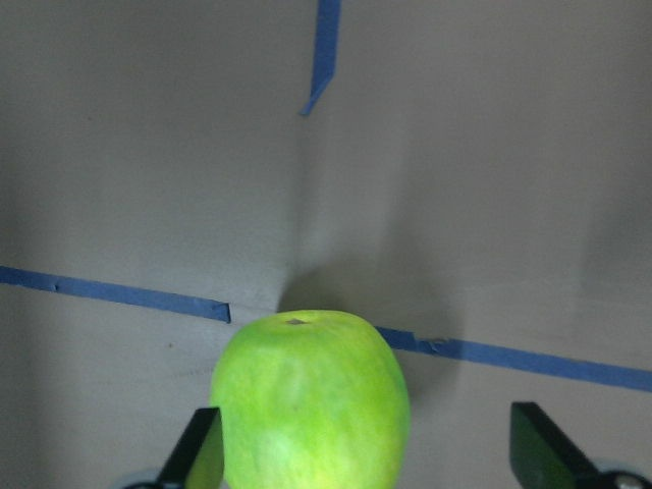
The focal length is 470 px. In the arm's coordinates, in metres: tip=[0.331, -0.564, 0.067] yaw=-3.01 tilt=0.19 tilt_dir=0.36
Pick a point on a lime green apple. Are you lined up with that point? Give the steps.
Lime green apple: pixel (309, 391)
Going straight down, the gripper lands at: (367, 394)
Offset right in the picture ≈ -0.021 m
Offset up in the picture ≈ 0.003 m
Picture right, in the arm's axes = (cos(yaw), sin(yaw)) = (cos(-3.01), sin(-3.01)) = (-0.991, -0.131)
Picture up, in the arm's axes = (-sin(yaw), cos(yaw)) = (0.131, -0.991)
Move = offset right × picture right + offset up × picture up = -0.021 × (-0.991, -0.131) + 0.003 × (0.131, -0.991) = (0.021, 0.000) m
New position = tip + move = (0.331, -0.564) + (0.021, 0.000) = (0.352, -0.564) m
Length of the move = √(0.021² + 0.000²) = 0.021 m
Lined up (within 0.02 m)? 0.021 ≥ 0.02, so no
